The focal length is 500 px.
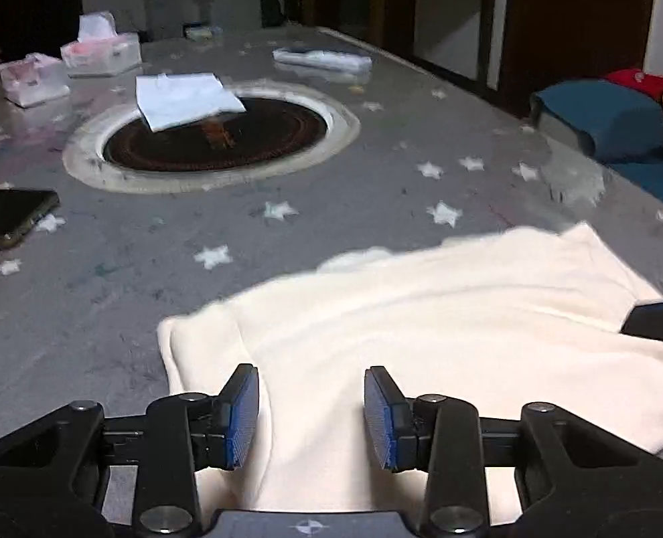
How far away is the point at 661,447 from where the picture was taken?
17.6cm

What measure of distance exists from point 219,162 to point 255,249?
5.25 inches

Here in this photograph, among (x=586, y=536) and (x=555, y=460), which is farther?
(x=555, y=460)

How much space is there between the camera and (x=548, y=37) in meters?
2.159

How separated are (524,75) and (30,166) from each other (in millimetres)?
2500

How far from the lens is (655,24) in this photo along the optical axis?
150.0 centimetres

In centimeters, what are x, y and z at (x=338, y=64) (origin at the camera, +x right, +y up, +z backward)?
(1.1, 27.4, -63.0)

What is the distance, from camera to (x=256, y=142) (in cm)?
42.6

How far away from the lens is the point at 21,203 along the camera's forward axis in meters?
0.325

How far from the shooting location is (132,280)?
0.270 m

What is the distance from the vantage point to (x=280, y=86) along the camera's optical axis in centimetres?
55.9

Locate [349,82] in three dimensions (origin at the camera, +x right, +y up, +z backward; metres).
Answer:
(0.023, 0.225, -0.573)

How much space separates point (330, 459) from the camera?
0.163m

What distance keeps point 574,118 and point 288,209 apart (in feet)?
3.480

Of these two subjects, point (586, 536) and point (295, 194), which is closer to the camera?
point (586, 536)

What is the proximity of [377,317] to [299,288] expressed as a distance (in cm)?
4.2
